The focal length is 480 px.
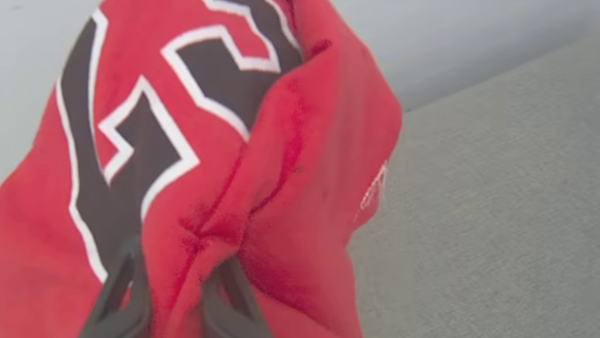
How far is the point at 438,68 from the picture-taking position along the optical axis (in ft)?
2.350

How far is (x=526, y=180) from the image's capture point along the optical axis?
44.7 cm

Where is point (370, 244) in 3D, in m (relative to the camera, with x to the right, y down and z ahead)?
(0.057, 0.062, 0.407)

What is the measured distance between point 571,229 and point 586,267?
33mm

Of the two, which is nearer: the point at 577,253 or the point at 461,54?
the point at 577,253

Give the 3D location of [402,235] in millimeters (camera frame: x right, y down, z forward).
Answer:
(82, 55, 413)

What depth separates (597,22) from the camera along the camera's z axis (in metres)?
0.839

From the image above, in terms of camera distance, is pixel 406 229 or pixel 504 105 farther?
pixel 504 105

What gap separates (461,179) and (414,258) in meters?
0.094

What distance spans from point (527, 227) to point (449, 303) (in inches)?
3.73

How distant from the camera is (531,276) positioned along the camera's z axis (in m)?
0.390

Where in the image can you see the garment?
(313, 171)

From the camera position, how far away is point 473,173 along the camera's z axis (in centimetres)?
45.4

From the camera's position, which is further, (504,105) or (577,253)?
(504,105)

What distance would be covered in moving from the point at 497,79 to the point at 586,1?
343mm

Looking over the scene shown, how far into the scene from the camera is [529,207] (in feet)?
1.408

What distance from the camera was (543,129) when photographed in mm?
486

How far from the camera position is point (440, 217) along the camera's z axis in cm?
42.4
